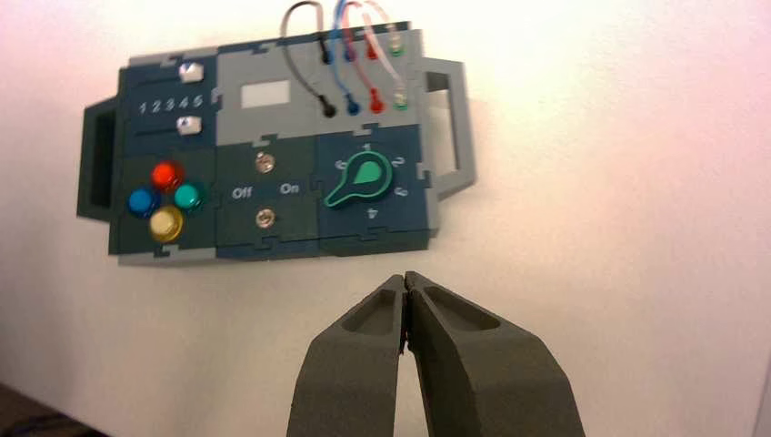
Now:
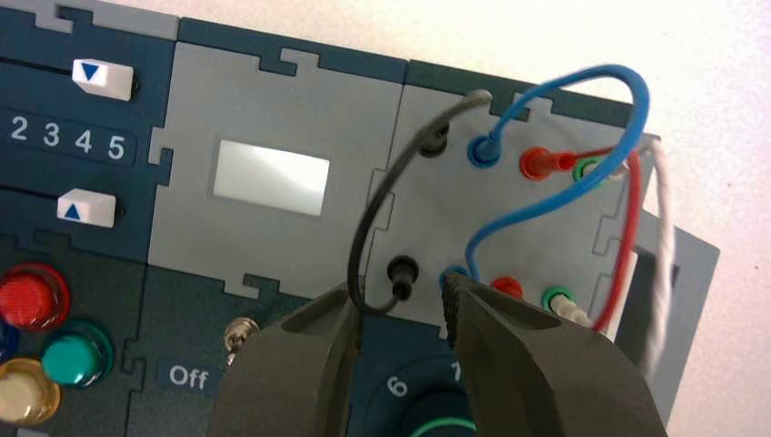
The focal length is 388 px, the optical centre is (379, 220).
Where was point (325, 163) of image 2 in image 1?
[287, 81]
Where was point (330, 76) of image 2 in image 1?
[282, 48]
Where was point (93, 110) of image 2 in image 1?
[187, 89]
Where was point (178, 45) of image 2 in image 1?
[219, 55]
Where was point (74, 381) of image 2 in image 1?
[190, 202]
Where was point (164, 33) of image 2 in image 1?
[212, 53]
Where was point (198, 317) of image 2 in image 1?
[243, 162]
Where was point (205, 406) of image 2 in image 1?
[252, 205]
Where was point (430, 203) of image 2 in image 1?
[334, 82]
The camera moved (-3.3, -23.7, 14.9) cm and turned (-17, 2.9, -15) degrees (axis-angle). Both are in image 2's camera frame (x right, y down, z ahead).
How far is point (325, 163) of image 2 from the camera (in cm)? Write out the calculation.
Match in image 1: (287, 81)
Lens distortion: small
With the camera's turn undone = (287, 81) rotated by (17, -2.9, 15) degrees = (311, -99)
Shift in y = -99 − 163 = -262 px
Pixels from centre = -99 − 220 = -319 px
Depth = (focal length × move down − pixels from centre × move ahead) / shift = (388 × (-23.7) − (-319) × 14.9) / (-262) = (-9195.6 − (-4753.1)) / (-262) = -4442.5 / (-262) = 17.0 cm
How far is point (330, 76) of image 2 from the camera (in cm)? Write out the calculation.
Match in image 1: (282, 48)
Lens distortion: small
With the camera's turn undone = (282, 48) rotated by (17, -2.9, 15) degrees = (314, -148)
Shift in y = -148 − 76 = -224 px
Pixels from centre = -148 − 220 = -368 px
Depth = (focal length × move down − pixels from centre × move ahead) / shift = (388 × (-23.7) − (-368) × 14.9) / (-224) = (-9195.6 − (-5483.2)) / (-224) = -3712.4 / (-224) = 16.6 cm
